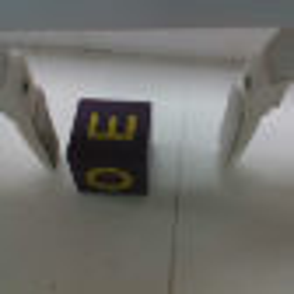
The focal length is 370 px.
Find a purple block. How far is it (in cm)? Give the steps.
Pixel: (110, 148)
Edge pixels: (105, 189), (111, 101)
Span in the image = sqrt((111 - 105)^2 + (189 - 101)^2) = 88 px
Actual span ≈ 4.0 cm
Depth = focal length * actual span / span in the image = 370 * 4.0 / 88 = 16.8 cm
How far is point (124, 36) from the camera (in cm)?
23.0
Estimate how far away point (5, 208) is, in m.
0.179
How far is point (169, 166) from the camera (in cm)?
19.2
